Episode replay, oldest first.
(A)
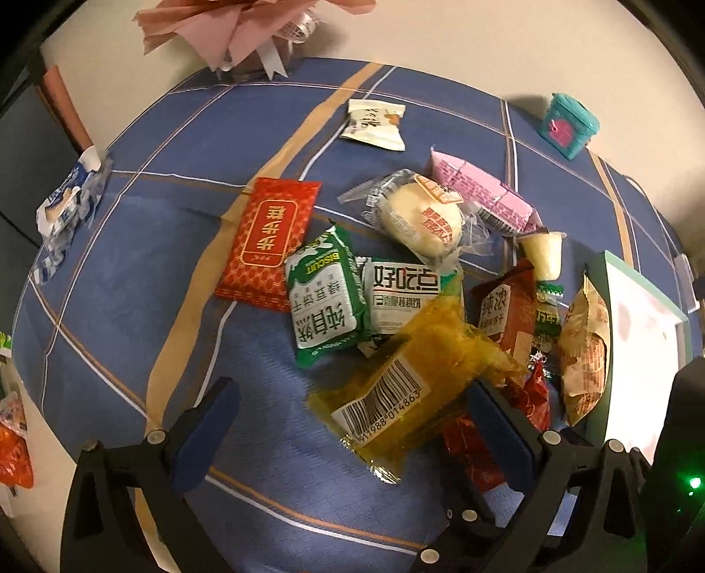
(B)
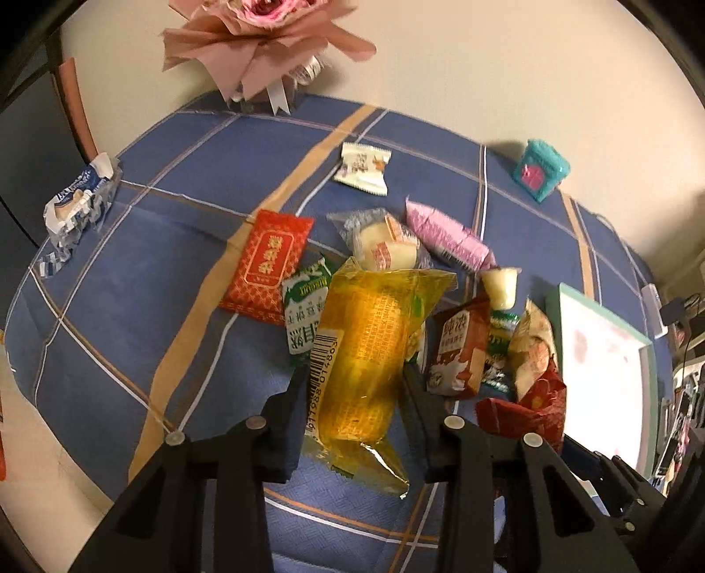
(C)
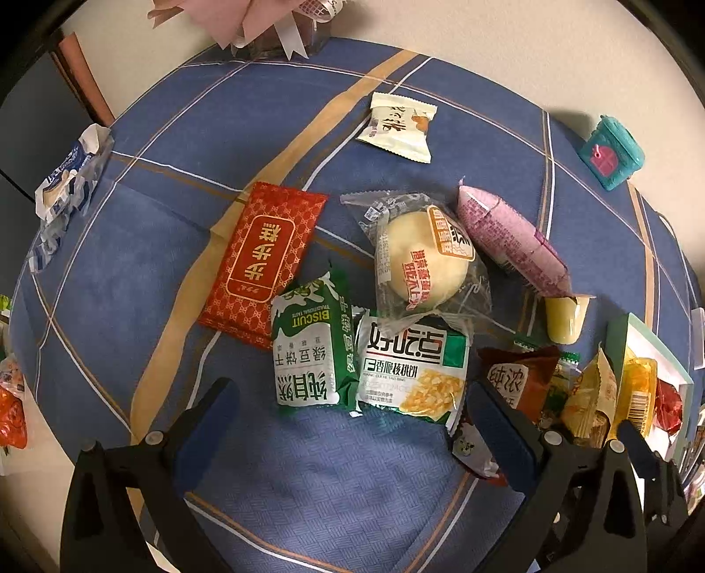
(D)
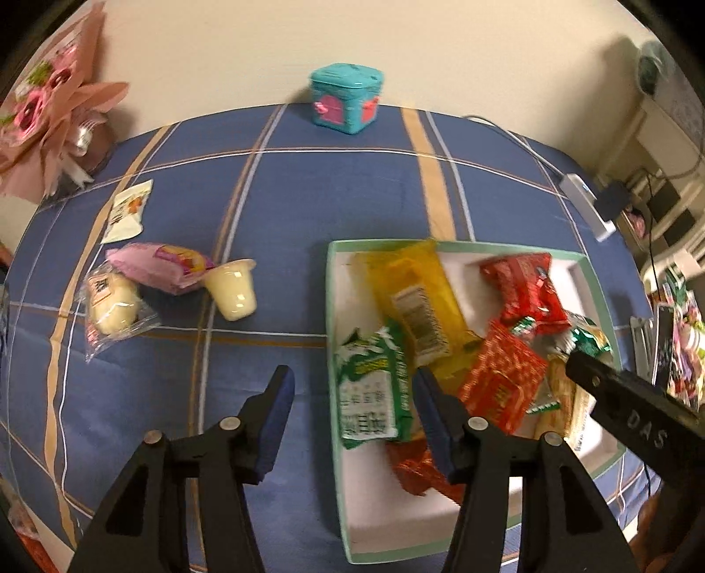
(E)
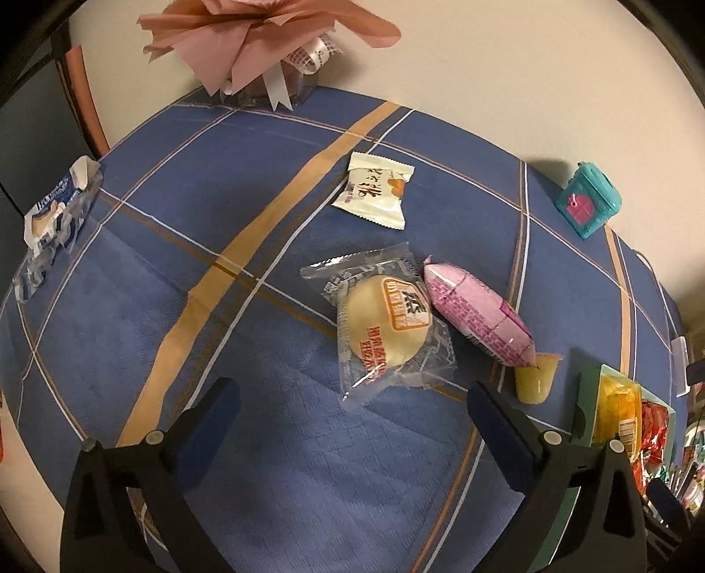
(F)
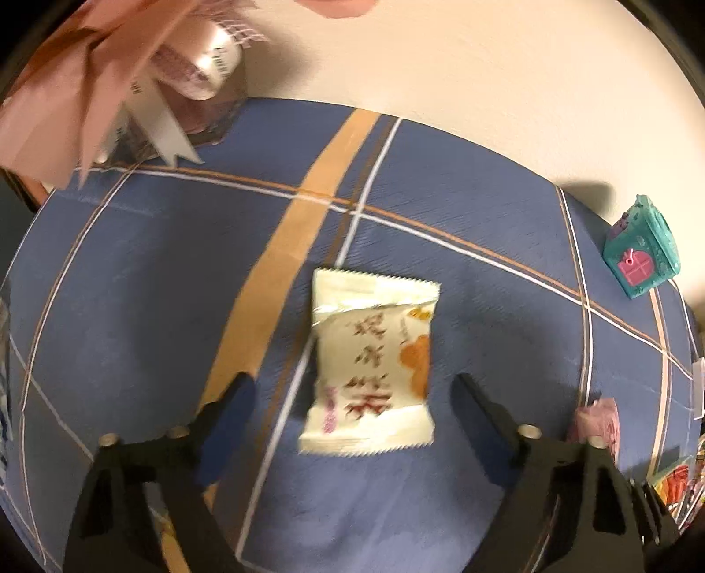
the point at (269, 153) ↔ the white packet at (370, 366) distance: 0.179 m
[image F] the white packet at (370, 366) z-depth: 0.116 m
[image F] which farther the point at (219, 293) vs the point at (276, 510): the point at (219, 293)
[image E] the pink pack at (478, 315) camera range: 0.153 m
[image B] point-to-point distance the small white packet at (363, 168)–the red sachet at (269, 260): 0.161 m
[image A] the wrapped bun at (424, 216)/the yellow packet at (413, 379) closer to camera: the yellow packet
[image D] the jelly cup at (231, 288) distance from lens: 0.181 m
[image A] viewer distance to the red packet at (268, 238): 0.186 m
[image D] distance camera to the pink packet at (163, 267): 0.164 m
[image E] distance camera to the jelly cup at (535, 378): 0.156 m
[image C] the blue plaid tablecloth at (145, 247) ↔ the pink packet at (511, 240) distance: 0.271 m
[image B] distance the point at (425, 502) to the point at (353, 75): 0.626 m
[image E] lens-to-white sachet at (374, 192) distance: 0.219 m
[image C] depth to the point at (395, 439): 0.147 m
